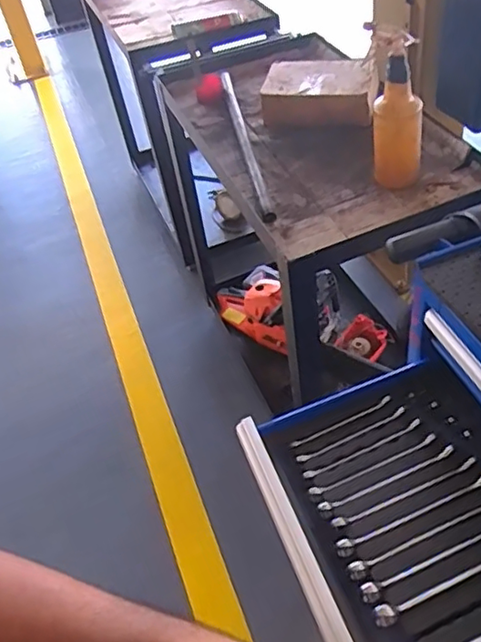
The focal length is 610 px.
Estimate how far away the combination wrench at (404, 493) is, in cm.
71.8
